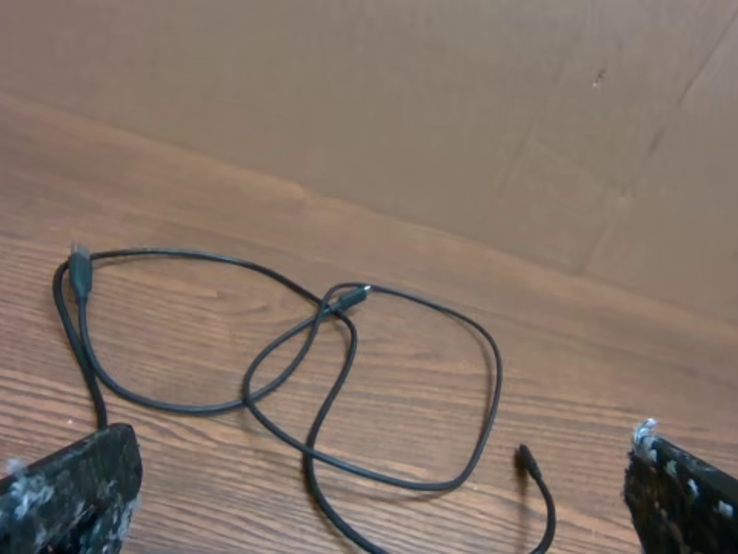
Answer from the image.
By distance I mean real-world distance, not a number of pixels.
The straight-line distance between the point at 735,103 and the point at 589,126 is 16.3 centimetres.
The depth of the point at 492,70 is 53.8 centimetres.
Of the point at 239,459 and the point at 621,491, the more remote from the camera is the point at 621,491.
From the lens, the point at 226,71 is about 55.5 centimetres away.
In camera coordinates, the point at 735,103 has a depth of 54.0 centimetres.
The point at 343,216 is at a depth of 57.7 centimetres.
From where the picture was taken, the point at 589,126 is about 56.2 centimetres away.
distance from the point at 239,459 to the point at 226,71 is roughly 43.7 centimetres
